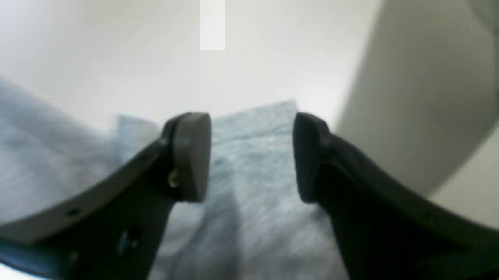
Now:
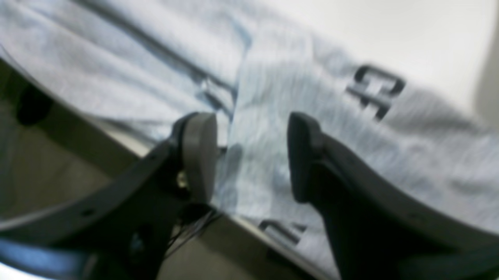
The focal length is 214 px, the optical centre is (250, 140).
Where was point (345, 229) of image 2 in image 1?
on the gripper
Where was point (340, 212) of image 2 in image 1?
on the gripper
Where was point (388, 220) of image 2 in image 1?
on the gripper
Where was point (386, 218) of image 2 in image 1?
on the gripper
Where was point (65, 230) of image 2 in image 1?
on the gripper
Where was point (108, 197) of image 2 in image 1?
on the gripper
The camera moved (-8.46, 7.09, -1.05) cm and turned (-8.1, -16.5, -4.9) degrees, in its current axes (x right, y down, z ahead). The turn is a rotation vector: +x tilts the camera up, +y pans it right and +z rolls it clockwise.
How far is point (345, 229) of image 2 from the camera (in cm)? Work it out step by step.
Match in image 1: it moves with the camera, so can't triangulate
Estimated depth ≈ 7.0 cm
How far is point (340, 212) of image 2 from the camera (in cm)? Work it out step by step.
Match in image 1: it moves with the camera, so can't triangulate
Estimated depth ≈ 7.2 cm
